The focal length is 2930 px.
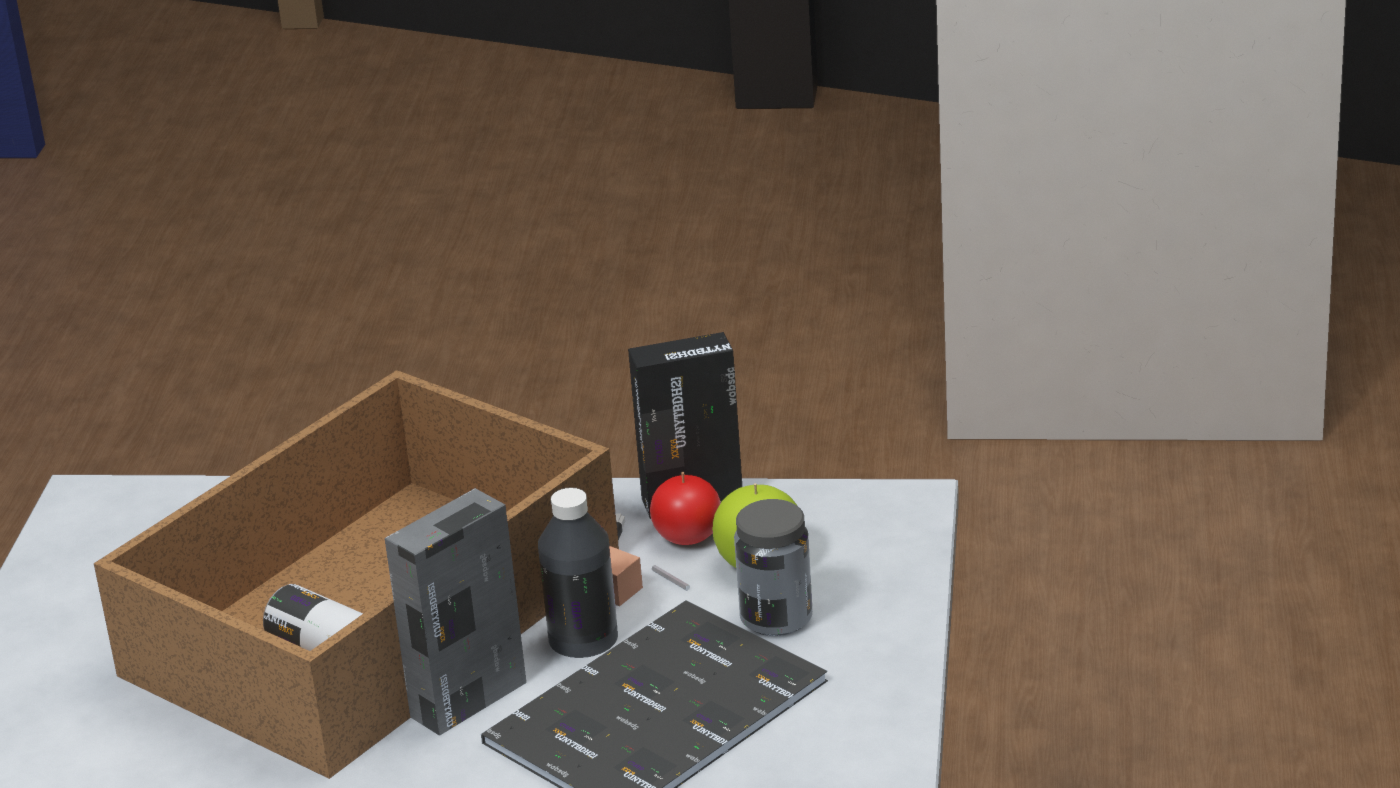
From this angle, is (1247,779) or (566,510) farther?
(1247,779)

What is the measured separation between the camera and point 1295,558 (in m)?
3.957

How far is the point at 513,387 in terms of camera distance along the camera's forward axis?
14.704 ft

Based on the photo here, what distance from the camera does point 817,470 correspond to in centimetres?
422.4

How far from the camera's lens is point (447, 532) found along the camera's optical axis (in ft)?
7.842

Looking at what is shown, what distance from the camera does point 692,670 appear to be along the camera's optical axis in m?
2.498

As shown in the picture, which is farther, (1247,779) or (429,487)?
(1247,779)

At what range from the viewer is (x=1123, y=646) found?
381.2 cm

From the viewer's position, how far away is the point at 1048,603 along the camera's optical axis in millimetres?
3905

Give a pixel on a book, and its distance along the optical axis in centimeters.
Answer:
[656,705], 245.9 centimeters

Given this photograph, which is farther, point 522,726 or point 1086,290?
point 1086,290

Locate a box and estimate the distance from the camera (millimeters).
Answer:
(686, 413), 2675 millimeters

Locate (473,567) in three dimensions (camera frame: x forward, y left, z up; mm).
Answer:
(2420, 187, -143)

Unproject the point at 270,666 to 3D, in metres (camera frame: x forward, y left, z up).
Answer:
(2.399, 0.352, -0.223)

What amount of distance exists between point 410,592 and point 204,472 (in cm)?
199.6

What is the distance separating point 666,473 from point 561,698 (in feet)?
0.998

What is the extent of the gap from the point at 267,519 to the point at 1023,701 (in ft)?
4.498

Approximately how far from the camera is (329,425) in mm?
2681

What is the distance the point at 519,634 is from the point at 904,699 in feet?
1.085
